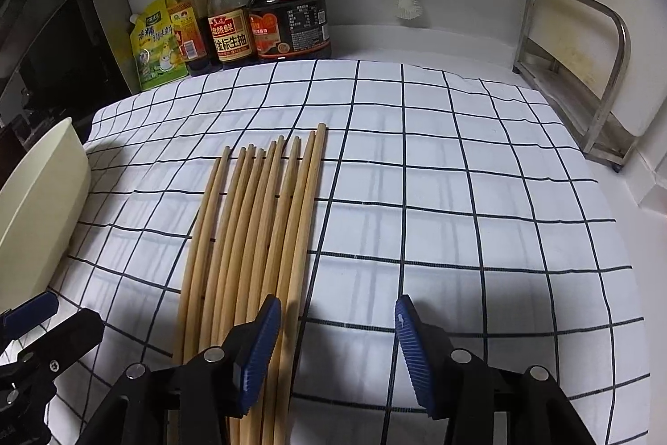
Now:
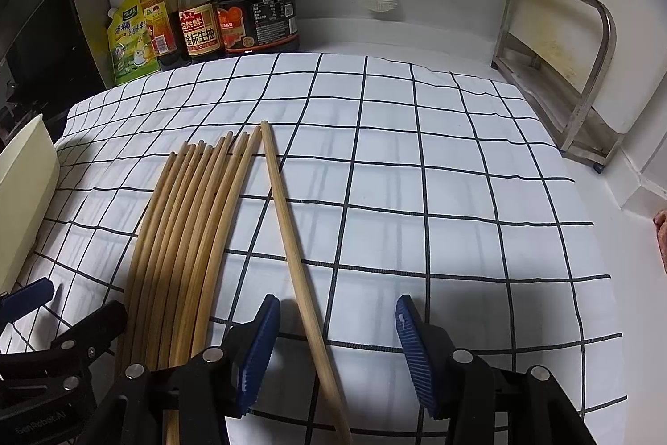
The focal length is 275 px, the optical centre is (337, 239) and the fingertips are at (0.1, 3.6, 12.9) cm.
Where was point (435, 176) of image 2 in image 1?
[479, 179]
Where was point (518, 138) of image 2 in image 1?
[546, 143]
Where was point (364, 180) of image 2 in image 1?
[417, 183]
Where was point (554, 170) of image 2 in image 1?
[580, 172]
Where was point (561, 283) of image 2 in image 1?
[590, 273]
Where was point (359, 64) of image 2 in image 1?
[395, 71]
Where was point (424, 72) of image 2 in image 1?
[456, 79]
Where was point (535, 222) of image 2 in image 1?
[566, 220]
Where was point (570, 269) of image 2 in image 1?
[597, 261]
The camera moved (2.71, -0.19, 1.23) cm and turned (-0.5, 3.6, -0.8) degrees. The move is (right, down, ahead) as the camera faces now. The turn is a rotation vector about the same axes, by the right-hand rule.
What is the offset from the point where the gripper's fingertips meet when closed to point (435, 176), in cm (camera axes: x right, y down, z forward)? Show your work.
Same point in image 1: (479, 179)
Lens distortion: too large to triangulate
Estimated depth ≈ 16.9 cm
Right of the camera ≈ 6.4 cm
Down from the camera ≈ -4.1 cm
Offset = (right, down, depth) - fingertips = (6.4, -4.1, 16.9) - (0.1, 3.6, 12.9) = (6.3, -7.7, 4.0) cm
Between the fingers? no
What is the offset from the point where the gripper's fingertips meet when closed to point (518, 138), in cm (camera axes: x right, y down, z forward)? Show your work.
Same point in image 1: (546, 143)
Lens distortion: too large to triangulate
Estimated depth ≈ 18.0 cm
Right of the camera ≈ 15.0 cm
Down from the camera ≈ -8.4 cm
Offset = (right, down, depth) - fingertips = (15.0, -8.4, 18.0) - (0.1, 3.6, 12.9) = (14.9, -12.0, 5.1) cm
Between the fingers? no
